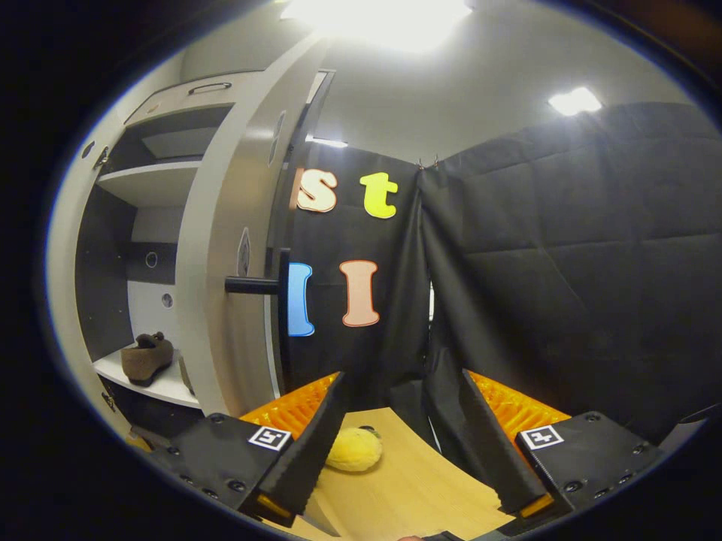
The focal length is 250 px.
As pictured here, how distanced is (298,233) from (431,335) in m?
0.762

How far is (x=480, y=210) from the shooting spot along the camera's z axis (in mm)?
808

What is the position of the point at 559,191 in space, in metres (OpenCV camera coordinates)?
(0.600, -0.293, 0.518)

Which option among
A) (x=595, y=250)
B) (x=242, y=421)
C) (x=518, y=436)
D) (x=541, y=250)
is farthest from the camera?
(x=541, y=250)

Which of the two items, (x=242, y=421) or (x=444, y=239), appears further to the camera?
(x=444, y=239)

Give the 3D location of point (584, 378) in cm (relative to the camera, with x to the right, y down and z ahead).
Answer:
(59.8, 34.6, 37.8)

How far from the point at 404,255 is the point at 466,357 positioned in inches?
22.96

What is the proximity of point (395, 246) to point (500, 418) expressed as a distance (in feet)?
3.396

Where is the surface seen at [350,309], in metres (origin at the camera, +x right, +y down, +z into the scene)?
(-0.047, 0.183, 0.978)

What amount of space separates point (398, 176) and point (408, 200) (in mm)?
160

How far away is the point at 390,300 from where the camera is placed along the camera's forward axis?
1055 mm

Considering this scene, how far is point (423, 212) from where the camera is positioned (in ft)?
3.720

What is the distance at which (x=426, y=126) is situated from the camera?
120.1 cm

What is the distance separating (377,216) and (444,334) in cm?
67.1

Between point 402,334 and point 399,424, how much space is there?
0.455 m

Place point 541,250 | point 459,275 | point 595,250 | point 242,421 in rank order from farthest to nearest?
point 459,275 → point 541,250 → point 595,250 → point 242,421

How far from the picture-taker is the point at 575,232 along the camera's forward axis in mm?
470

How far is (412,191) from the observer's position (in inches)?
45.59

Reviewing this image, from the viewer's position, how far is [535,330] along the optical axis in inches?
21.90

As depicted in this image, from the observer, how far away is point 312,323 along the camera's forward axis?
91.4cm

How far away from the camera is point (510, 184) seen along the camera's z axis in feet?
2.278

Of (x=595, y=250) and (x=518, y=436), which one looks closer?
(x=518, y=436)

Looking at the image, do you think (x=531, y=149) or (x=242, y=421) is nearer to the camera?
(x=242, y=421)
